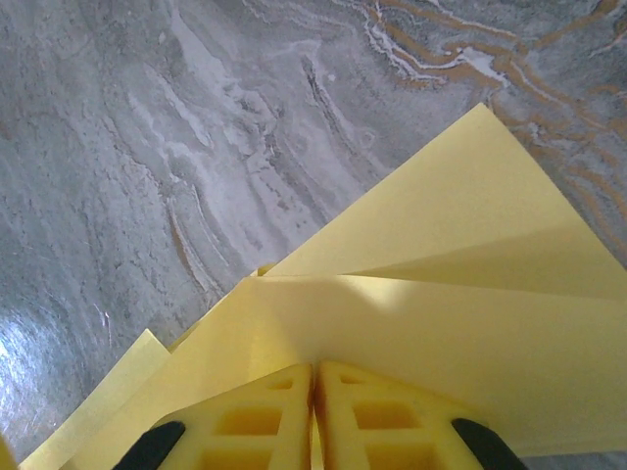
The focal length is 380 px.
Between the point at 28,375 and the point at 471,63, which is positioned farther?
the point at 28,375

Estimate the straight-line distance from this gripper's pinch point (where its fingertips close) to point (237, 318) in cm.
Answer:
2.6

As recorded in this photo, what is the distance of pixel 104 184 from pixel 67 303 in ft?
0.142

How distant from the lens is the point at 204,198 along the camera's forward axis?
0.342 feet

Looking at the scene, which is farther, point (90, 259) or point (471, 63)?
point (90, 259)

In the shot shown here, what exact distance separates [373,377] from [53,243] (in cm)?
11.4

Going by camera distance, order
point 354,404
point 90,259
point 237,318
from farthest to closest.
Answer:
point 90,259 > point 237,318 > point 354,404

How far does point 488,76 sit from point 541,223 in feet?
0.103

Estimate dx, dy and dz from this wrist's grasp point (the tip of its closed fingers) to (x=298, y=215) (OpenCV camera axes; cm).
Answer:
(-0.5, -4.0, 0.1)

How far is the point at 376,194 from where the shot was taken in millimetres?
86

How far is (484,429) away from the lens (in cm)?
6.0

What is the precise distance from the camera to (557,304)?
72 mm

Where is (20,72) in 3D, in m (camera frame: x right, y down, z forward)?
(-0.101, -0.056, 0.129)

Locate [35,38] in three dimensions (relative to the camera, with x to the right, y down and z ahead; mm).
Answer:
(-92, -65, 126)

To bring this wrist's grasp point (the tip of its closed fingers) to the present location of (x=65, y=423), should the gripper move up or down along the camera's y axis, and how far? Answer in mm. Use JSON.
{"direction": "down", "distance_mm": 29}

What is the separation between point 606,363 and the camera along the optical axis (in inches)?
2.75

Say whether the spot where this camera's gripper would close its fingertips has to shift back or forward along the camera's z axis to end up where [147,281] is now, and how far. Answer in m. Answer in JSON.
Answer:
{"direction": "forward", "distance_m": 0.020}

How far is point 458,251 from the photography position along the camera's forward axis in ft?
0.256

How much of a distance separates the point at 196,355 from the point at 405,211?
0.221 feet

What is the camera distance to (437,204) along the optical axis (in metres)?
0.080

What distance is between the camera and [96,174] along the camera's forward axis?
0.389 feet

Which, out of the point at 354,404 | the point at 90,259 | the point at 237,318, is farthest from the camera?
the point at 90,259

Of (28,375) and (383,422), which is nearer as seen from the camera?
(383,422)

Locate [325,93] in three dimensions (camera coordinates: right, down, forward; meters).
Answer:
(0.003, -0.034, 0.090)

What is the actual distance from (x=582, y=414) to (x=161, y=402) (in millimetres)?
103

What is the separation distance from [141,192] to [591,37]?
0.372 ft

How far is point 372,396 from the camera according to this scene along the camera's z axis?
72 mm
